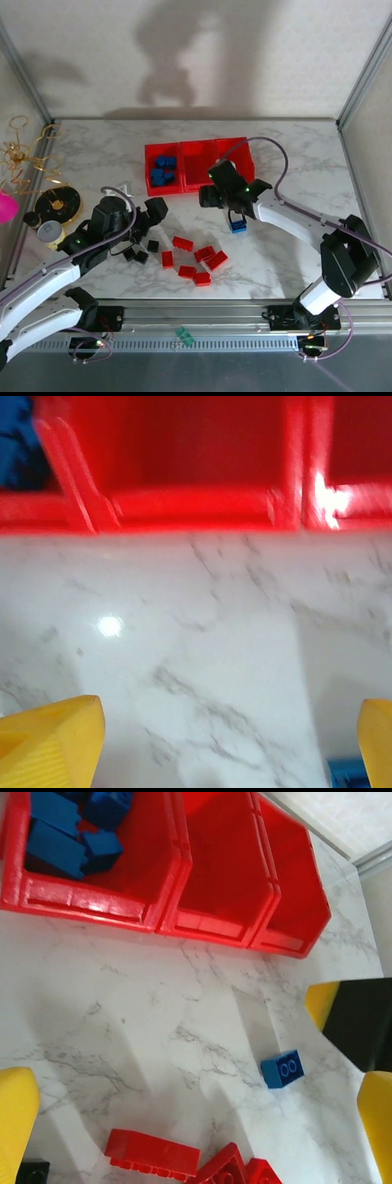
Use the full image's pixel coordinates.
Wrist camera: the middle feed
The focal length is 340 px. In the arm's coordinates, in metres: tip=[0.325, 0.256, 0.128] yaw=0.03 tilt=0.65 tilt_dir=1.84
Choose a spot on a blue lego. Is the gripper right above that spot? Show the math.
Blue lego: at (347, 773)
Spot straight below the gripper: (264, 681)
Error right in the picture: about 0.043 m
Error up in the picture: about -0.043 m
Picture right, in the arm's axes = (cos(yaw), sin(yaw)) = (cos(0.03), sin(0.03)) = (1.000, 0.030)
Picture up, in the arm's axes = (-sin(yaw), cos(yaw)) = (-0.030, 1.000)
Move = error right * picture right + error up * picture up = 0.043 * (1.000, 0.030) + (-0.043) * (-0.030, 1.000) = (0.044, -0.042) m
New position = tip + move = (0.325, 0.256) + (0.044, -0.042) = (0.369, 0.214) m
Length of the move = sqrt(0.044^2 + (-0.042)^2) = 0.061 m
Lined up (within 0.02 m)? 0.061 >= 0.02, so no
